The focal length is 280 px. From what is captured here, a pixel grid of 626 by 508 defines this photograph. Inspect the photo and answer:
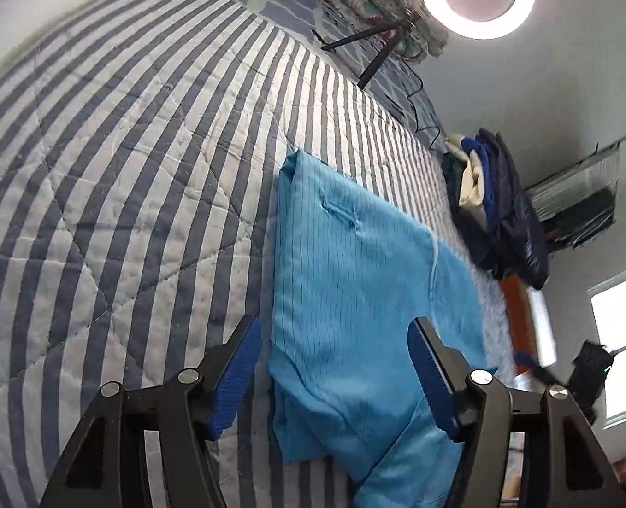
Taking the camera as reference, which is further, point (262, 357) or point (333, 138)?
point (333, 138)

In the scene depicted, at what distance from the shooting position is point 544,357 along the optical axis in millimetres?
1388

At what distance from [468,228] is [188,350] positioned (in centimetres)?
54.7

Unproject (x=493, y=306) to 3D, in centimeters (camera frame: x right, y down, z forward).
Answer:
(39.2, 11.7, 52.6)

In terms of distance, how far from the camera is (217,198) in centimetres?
17.8

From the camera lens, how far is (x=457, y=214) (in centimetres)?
51.4

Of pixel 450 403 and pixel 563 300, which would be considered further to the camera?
pixel 563 300

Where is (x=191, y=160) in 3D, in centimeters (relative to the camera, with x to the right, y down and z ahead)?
(-8.2, -6.2, 17.2)

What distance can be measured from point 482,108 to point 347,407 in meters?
2.02

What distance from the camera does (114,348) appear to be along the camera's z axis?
10.6 centimetres

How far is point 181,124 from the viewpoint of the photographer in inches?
6.91

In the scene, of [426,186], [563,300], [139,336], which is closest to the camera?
[139,336]

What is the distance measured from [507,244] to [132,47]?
62.4 cm

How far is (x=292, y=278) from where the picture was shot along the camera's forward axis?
0.18 meters

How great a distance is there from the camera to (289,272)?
6.97 inches

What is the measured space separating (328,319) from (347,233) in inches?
2.89

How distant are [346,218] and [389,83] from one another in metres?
0.71

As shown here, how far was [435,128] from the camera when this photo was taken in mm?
905

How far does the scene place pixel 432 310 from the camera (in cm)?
27.1

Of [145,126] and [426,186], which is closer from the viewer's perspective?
[145,126]

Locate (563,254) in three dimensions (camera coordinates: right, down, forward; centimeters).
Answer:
(269.5, 1.7, 220.5)

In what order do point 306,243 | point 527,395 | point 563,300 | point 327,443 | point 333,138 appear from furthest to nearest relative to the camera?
point 563,300 → point 333,138 → point 306,243 → point 327,443 → point 527,395

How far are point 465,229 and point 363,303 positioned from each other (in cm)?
42.4
